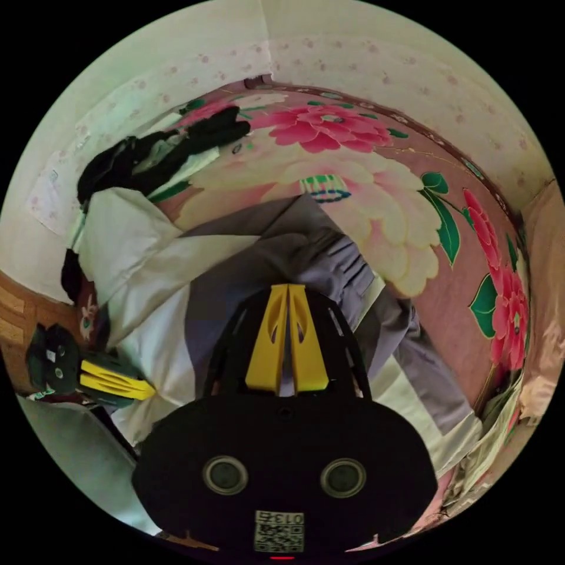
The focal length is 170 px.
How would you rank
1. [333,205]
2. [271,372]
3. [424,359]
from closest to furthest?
[271,372] → [424,359] → [333,205]

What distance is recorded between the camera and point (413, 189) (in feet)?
0.985

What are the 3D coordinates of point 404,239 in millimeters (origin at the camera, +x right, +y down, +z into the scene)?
(224, -92, 256)

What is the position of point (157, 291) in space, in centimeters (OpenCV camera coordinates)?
(-19.2, 0.3, 20.9)

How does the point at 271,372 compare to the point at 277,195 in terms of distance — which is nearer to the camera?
the point at 271,372

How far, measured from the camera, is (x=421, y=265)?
9.44 inches

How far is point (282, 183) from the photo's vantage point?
0.310m

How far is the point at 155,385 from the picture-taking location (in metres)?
0.172

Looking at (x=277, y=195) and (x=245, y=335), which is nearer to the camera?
(x=245, y=335)

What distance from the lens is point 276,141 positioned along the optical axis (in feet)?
1.235

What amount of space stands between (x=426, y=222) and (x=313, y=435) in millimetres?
428

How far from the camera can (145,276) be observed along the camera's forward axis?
214 mm

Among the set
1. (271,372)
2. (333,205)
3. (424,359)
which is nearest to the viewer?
(271,372)

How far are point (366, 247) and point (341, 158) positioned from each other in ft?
0.913

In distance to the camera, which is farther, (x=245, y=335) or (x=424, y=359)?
(x=424, y=359)

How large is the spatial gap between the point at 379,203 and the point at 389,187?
0.081m

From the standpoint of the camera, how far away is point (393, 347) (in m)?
0.164

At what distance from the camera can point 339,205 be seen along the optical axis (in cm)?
28.5

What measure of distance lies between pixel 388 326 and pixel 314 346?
14.6cm

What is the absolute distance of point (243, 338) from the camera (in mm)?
78

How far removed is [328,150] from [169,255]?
46.0 centimetres

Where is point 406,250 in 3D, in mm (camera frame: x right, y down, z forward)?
(223, -70, 250)

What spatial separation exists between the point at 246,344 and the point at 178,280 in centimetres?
19.8
